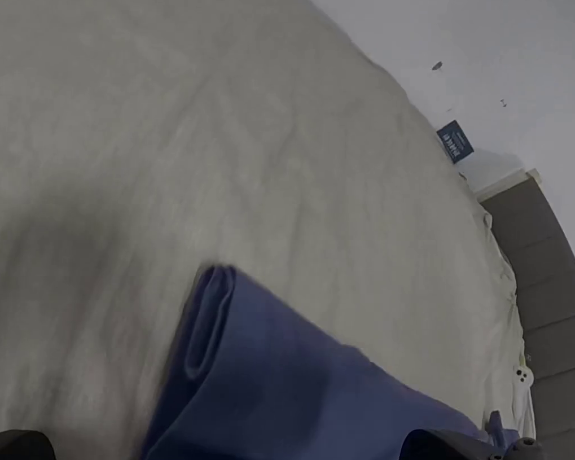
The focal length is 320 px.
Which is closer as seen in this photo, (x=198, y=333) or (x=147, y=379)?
(x=147, y=379)

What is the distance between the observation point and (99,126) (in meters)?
0.124

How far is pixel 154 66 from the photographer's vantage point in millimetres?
169

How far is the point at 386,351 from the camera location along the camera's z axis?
0.734ft

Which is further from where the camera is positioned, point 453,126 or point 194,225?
point 453,126

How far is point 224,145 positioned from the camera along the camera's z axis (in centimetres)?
18.0

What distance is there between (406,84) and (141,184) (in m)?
1.196

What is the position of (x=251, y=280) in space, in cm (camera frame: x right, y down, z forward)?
(-1.7, 2.3, 14.7)

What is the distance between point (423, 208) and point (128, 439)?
0.464 metres

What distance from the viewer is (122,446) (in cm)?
7.9

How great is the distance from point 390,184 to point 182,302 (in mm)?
316

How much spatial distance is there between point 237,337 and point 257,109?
16.7cm

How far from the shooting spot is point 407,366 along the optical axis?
243 mm

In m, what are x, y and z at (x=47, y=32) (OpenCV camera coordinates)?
(-0.124, -0.118, 0.122)

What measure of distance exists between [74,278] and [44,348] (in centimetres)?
2.7

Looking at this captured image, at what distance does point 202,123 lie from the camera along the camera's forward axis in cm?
17.6

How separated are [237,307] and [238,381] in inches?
1.26

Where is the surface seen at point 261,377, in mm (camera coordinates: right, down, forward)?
(-10, 63, 126)

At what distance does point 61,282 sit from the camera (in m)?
0.088

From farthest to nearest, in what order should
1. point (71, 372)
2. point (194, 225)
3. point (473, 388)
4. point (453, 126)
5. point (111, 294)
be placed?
point (453, 126) > point (473, 388) > point (194, 225) > point (111, 294) > point (71, 372)

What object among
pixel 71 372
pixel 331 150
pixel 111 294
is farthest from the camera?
pixel 331 150

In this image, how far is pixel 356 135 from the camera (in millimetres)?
360

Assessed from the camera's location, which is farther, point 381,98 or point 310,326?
point 381,98
